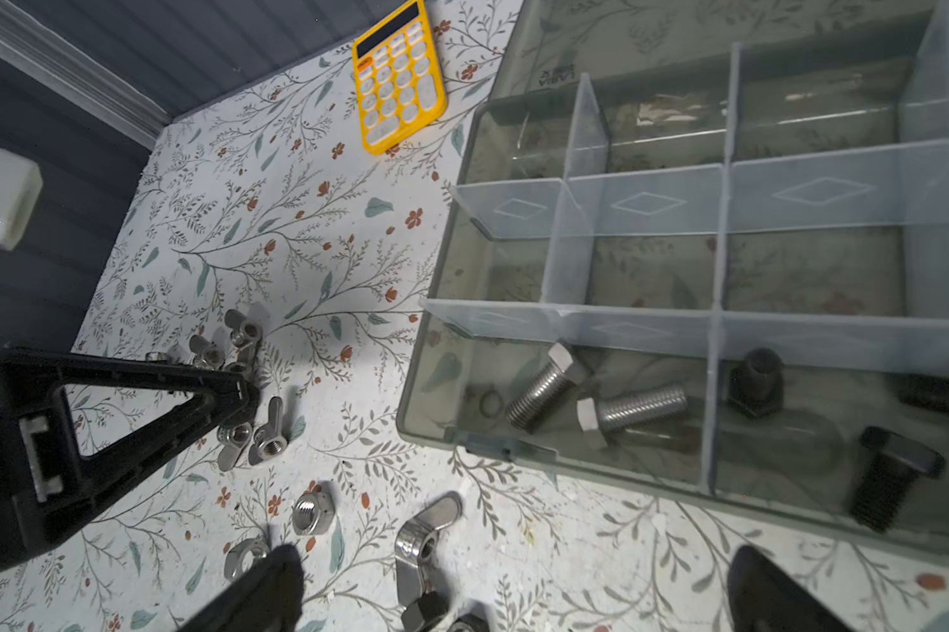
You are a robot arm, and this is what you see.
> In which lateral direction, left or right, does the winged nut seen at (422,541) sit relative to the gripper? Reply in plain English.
Left for the winged nut seen at (422,541).
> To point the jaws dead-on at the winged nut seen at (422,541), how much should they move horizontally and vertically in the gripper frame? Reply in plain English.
It's 4.8 cm to the left and 11.5 cm down.
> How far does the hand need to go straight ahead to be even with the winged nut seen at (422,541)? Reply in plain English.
9.6 cm.
